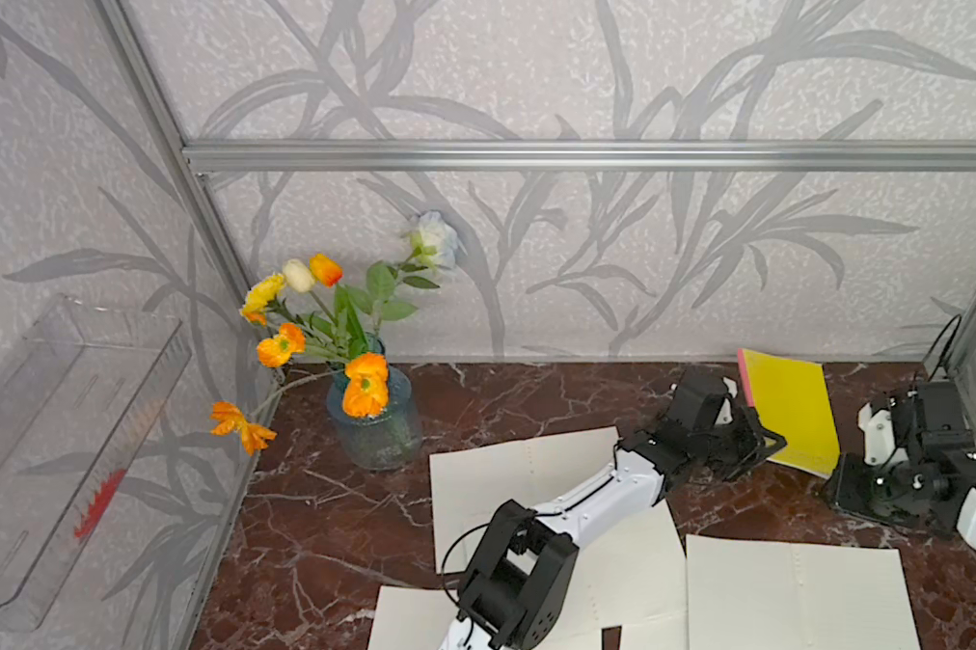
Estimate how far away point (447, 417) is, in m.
1.163
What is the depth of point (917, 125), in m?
0.958
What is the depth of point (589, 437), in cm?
114.4
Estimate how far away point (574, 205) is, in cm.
104.8
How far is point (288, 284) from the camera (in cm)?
93.4
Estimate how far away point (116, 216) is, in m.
0.863
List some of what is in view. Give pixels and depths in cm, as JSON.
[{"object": "purple notebook green spine", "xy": [813, 618], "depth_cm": 92.9}, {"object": "glass vase with flowers", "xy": [318, 318], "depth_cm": 95.9}]
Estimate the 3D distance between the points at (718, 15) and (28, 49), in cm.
74.6
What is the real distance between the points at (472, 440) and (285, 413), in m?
0.316
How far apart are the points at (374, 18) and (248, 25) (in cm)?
15.1
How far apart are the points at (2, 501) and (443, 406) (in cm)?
59.6
